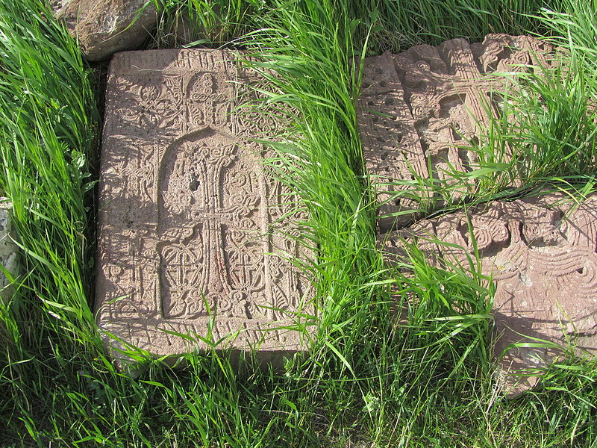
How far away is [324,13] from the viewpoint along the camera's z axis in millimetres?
2891

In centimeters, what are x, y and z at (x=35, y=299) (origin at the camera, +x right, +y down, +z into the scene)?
(-95, 27, 241)

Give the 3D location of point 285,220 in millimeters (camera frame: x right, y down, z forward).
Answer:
(-51, -13, 2631)

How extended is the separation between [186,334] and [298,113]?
3.76 ft

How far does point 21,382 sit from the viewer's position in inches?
89.0

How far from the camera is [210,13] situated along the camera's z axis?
3020 mm

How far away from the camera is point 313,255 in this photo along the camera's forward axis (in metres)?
2.56

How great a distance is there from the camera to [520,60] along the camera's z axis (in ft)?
10.1

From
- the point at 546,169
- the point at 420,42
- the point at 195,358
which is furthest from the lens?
the point at 420,42

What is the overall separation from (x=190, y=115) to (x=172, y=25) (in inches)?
21.2

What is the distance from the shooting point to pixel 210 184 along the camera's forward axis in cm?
268

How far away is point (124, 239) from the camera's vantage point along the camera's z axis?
2.47 meters

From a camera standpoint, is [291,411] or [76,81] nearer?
[291,411]

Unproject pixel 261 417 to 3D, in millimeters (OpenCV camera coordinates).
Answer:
(-130, 677, 2346)

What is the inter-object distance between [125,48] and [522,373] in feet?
6.96

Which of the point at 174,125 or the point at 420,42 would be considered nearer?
the point at 174,125

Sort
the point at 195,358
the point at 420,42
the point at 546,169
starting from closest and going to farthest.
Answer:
the point at 195,358
the point at 546,169
the point at 420,42

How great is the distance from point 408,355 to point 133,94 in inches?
60.8

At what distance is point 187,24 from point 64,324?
1497 millimetres

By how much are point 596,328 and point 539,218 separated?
0.47 m

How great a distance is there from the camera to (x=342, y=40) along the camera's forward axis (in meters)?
3.03

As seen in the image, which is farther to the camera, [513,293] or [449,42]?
[449,42]

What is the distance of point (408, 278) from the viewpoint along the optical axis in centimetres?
242
